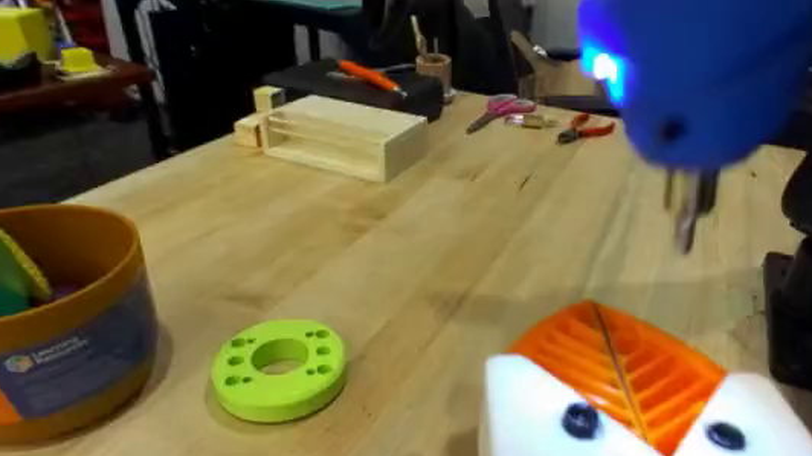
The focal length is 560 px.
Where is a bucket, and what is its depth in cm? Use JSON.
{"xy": [67, 342], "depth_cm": 30.3}
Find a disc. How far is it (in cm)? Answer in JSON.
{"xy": [278, 369], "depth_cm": 39.1}
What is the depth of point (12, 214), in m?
0.370
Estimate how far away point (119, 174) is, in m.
2.591
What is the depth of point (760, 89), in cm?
10.3
